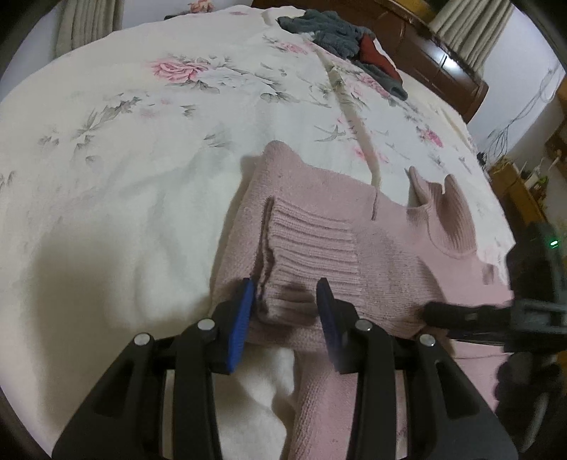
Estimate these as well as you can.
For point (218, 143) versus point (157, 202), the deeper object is point (218, 143).
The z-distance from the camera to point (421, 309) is 14.0 centimeters.
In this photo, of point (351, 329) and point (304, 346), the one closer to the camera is point (351, 329).
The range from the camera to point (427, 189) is 32.4 centimeters.
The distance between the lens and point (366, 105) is 43.3 centimeters.
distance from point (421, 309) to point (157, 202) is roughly 21.0 centimeters
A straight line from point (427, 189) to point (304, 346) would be 35.2 centimeters long.
